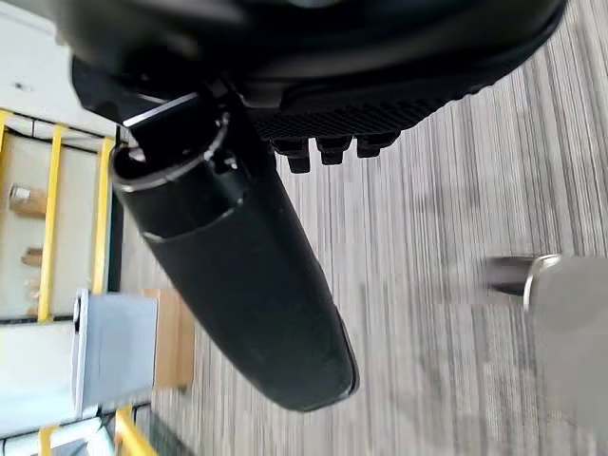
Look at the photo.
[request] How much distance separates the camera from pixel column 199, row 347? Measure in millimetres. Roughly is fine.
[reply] 1398 mm
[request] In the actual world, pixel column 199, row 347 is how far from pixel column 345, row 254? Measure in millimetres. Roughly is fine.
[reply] 978 mm
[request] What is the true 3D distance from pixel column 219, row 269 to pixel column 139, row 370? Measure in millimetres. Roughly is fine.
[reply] 1588 mm
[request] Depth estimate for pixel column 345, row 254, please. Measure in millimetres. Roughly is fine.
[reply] 815 mm
